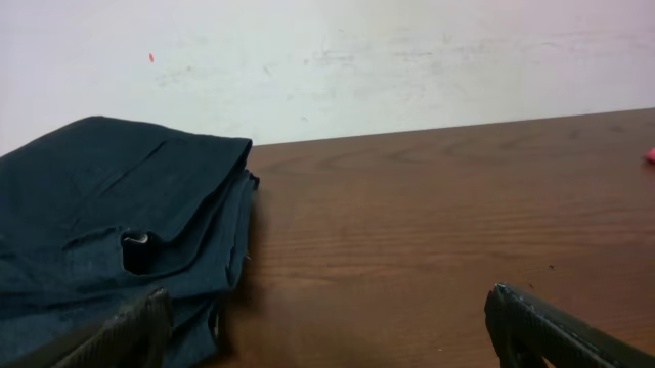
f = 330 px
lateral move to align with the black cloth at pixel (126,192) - 0.171 m to the left.
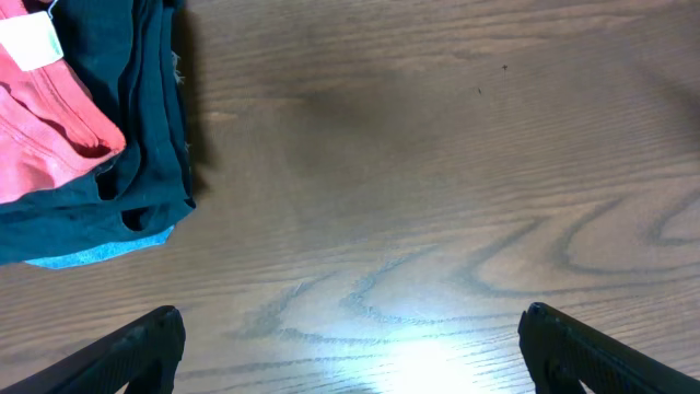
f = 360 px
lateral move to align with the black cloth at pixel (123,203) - 0.180 m to the left.
